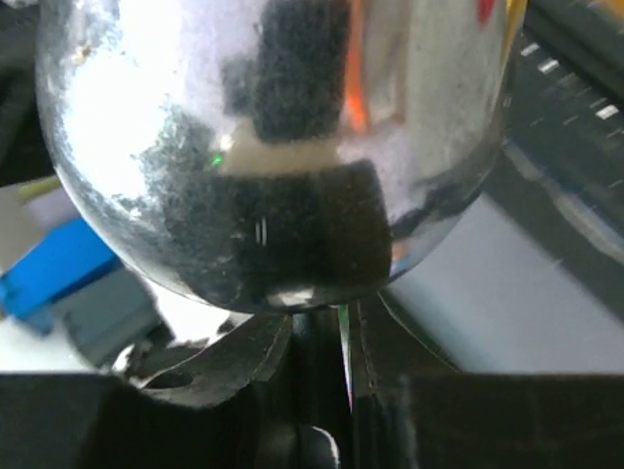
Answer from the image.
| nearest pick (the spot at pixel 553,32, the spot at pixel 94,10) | the spot at pixel 94,10 |
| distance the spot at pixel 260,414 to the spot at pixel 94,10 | 5 cm |
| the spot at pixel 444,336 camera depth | 55 cm |
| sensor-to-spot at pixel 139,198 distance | 7 cm |
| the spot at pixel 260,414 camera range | 7 cm |
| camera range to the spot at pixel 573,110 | 27 cm |
